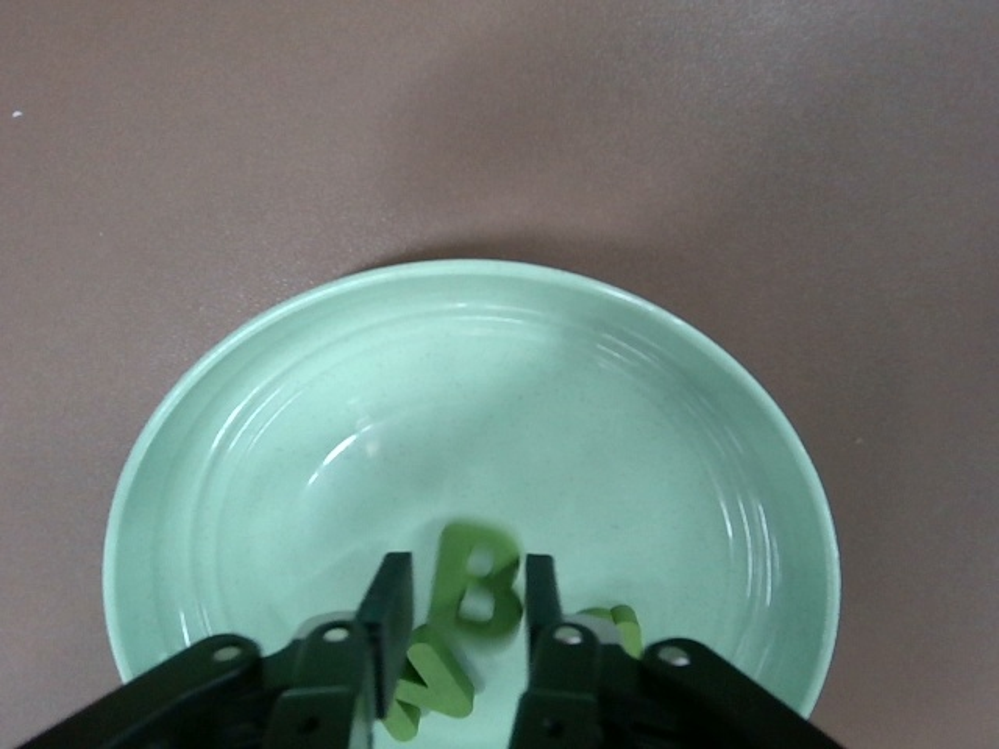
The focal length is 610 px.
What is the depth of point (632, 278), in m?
0.169
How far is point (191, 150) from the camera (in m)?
0.160
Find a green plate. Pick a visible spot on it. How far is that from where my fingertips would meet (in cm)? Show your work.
Where the fingertips would meet: pixel (466, 609), depth ≈ 16.4 cm
Green plate: pixel (533, 401), depth ≈ 17.2 cm
Ahead = object depth − fingertip depth = 17.2 − 16.4 = 0.8 cm
Right of the fingertips ≈ 1.8 cm
Down from the fingertips ≈ -5.6 cm
Distance = √(ahead² + right² + down²) = √(0.8² + 1.8² + (-5.6)²) = 5.9 cm
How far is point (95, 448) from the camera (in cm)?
18.1
